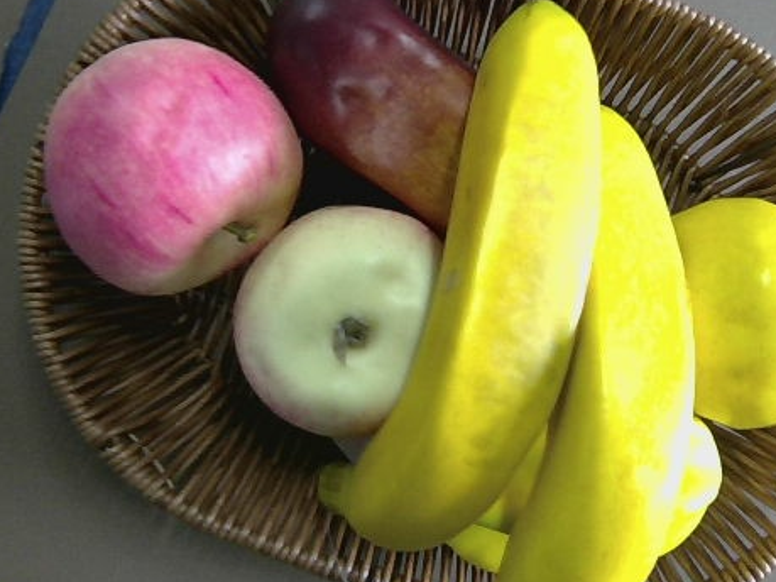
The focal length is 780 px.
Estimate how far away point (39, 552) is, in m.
0.32
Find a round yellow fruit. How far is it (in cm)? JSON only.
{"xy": [763, 290], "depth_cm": 24.4}
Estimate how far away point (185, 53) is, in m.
0.25
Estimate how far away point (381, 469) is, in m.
0.23
